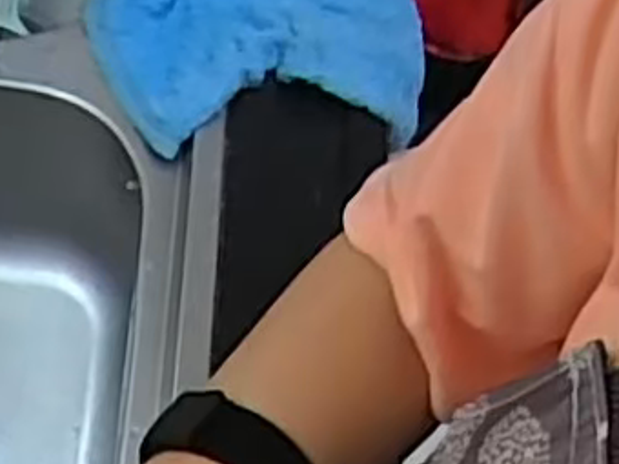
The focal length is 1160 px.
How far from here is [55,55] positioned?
0.681 m

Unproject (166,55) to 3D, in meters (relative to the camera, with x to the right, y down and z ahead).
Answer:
(-0.084, -0.103, 0.674)

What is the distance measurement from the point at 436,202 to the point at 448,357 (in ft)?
0.179

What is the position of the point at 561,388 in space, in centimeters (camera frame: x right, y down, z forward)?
(5.9, 3.7, 28.3)

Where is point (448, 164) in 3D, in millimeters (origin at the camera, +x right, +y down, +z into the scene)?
(41, -20, 346)

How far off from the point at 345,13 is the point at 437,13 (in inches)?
23.66

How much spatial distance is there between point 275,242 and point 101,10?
185mm

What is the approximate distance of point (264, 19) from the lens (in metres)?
0.676

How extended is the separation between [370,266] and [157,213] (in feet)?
0.818

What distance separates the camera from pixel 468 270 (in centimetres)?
35.5

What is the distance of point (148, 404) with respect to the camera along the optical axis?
0.573 metres

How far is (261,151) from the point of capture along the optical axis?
76.6cm

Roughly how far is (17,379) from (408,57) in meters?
0.325

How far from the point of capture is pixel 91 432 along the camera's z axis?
73.7 cm

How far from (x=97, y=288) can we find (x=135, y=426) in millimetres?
234

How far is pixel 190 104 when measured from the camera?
647 millimetres

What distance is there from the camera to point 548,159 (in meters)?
0.320

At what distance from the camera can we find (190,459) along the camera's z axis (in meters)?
0.362
